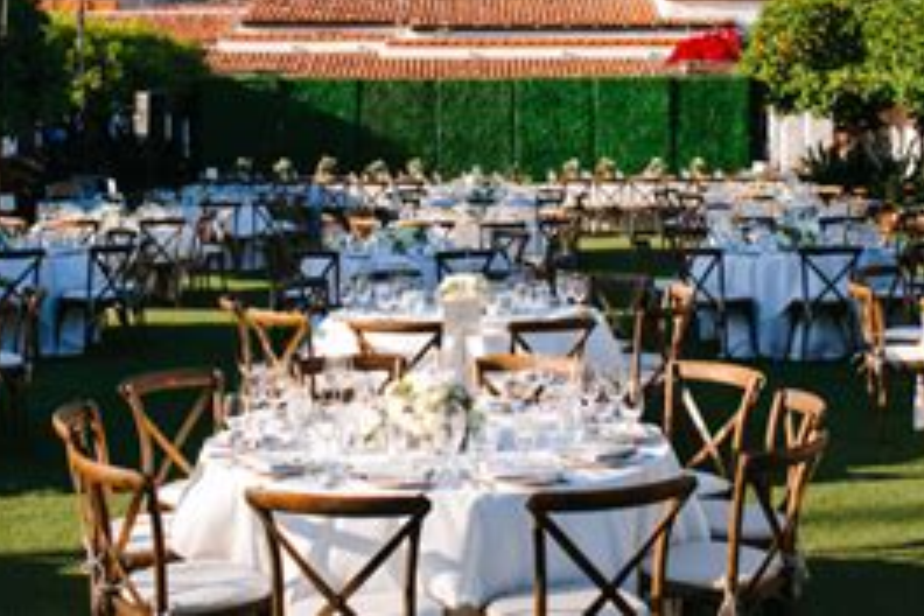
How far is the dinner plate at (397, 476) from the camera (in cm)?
548.8
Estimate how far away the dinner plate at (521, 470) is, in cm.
550.4
